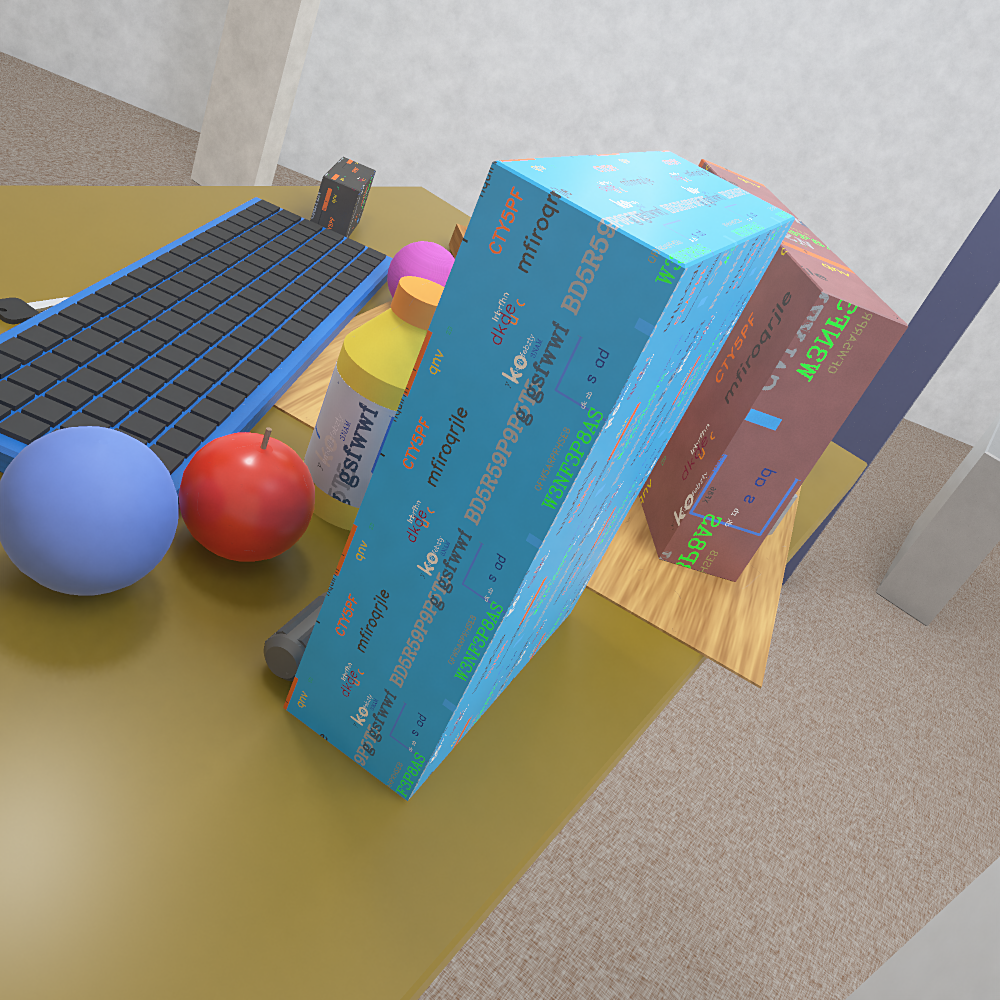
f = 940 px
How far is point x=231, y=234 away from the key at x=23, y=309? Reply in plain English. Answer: Looks like 198 mm.
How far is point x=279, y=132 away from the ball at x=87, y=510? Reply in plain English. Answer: Looks like 2554 mm.
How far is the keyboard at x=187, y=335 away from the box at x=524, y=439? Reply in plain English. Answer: Looks like 332 mm.
